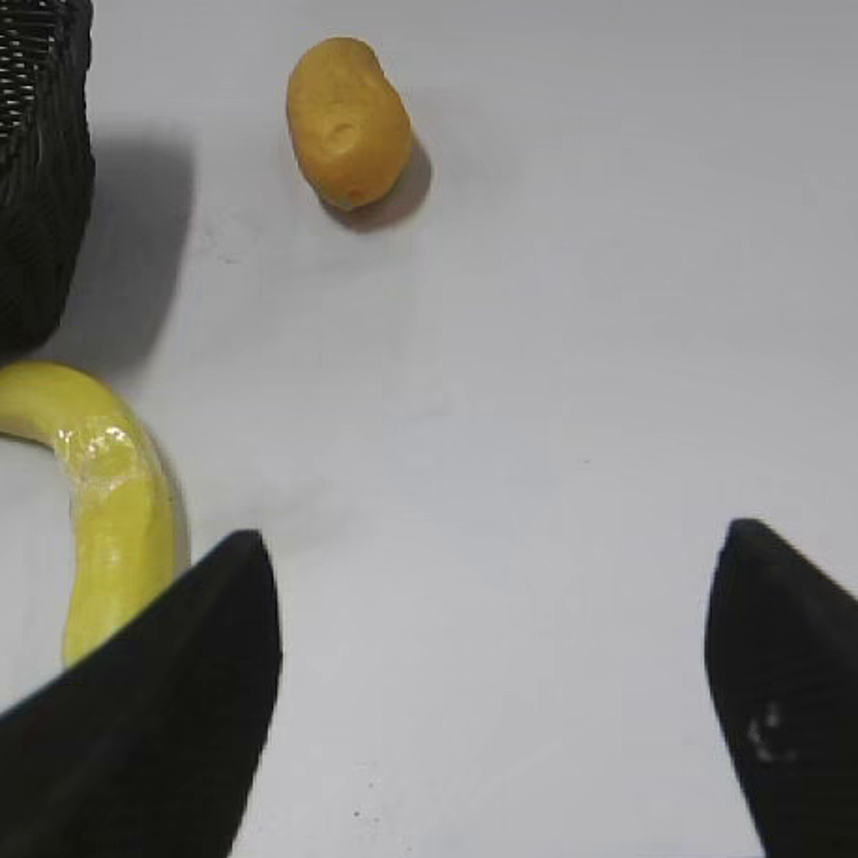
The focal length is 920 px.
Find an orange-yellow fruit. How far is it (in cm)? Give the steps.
Pixel: (349, 120)
Endpoints: (294, 151), (402, 97)
Size in pixels = √((402 − 294)² + (151 − 97)²) = 121 px
True size ≈ 5.9 cm
Depth = focal length × true size / size in pixels = 920 × 5.9 / 121 = 44.9 cm
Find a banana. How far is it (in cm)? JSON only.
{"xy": [100, 521], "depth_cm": 34.1}
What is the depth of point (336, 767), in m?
0.313
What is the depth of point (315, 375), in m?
0.412
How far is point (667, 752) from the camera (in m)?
0.303
